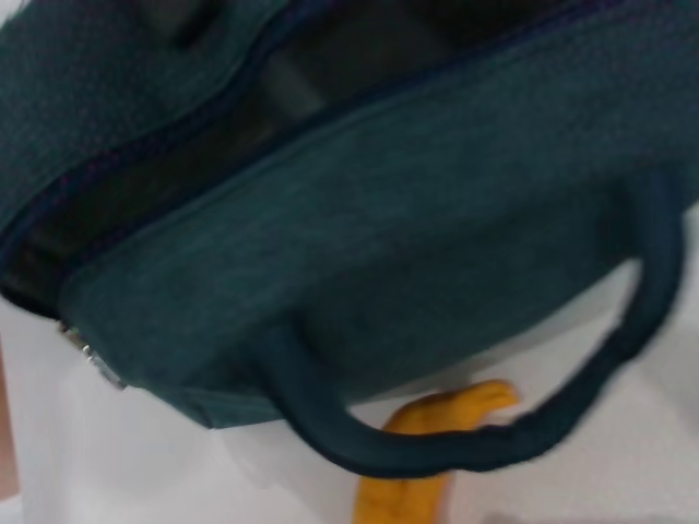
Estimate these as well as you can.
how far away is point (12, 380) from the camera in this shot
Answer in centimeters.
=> 37.8 centimeters
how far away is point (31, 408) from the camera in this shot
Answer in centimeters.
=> 37.3 centimeters
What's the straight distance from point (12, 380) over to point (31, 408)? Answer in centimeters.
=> 2.0 centimeters
